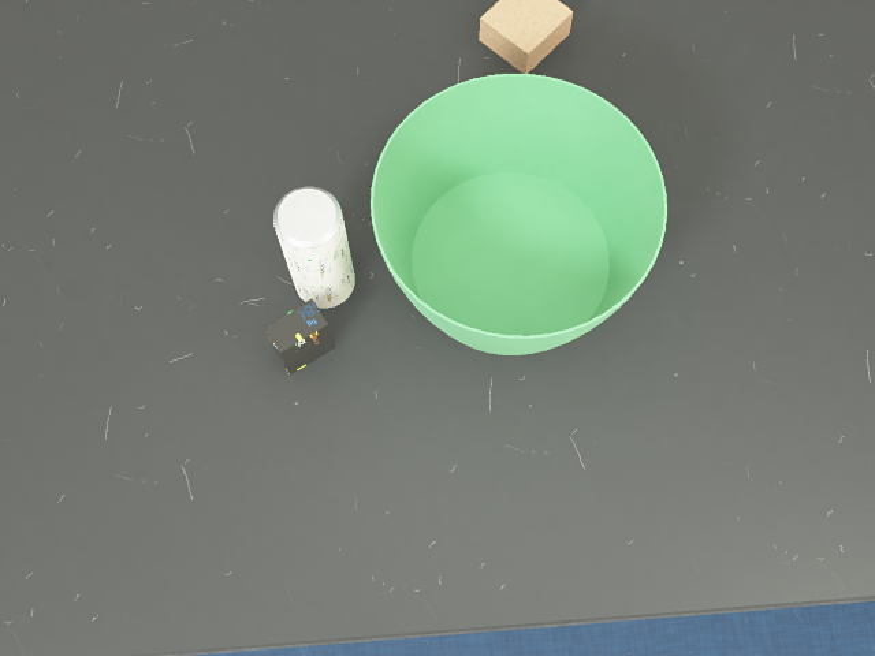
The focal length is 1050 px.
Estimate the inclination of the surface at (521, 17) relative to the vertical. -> about 90 degrees
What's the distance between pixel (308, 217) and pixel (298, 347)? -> about 11.6 cm
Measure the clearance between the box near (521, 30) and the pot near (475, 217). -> about 9.3 cm
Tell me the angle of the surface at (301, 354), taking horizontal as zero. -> about 90 degrees
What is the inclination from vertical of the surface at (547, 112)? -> about 12 degrees
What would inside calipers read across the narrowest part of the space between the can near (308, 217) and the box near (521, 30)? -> about 25.6 cm
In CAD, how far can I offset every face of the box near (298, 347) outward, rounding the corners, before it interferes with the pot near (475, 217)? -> about 6.6 cm
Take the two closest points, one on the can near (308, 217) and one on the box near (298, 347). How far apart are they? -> about 1.3 cm
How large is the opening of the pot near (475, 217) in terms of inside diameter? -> about 22.9 cm
